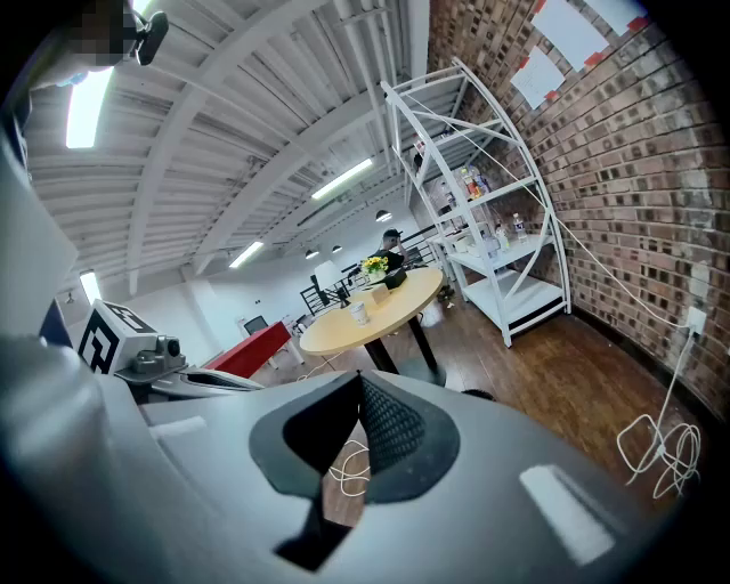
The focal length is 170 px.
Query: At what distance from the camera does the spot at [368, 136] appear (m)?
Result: about 2.245 metres
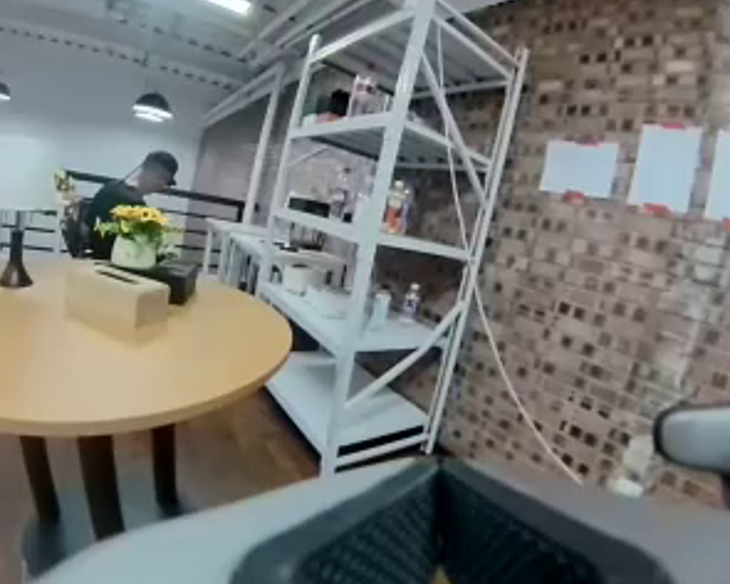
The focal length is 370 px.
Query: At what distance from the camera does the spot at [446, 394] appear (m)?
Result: about 1.568 metres
